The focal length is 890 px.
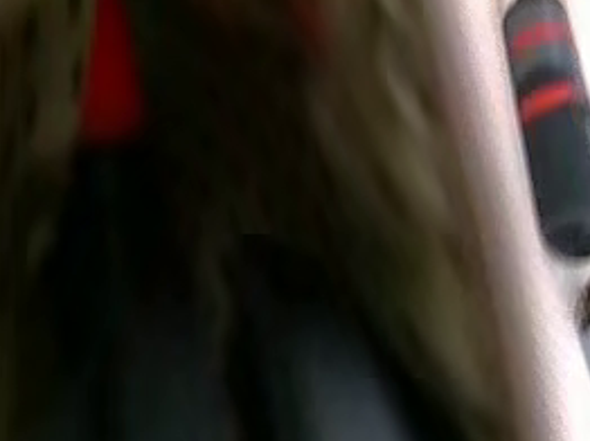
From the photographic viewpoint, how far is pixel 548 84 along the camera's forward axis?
0.443 meters

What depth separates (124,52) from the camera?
3.71 inches

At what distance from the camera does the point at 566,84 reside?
438 millimetres

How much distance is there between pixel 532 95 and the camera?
17.62 inches
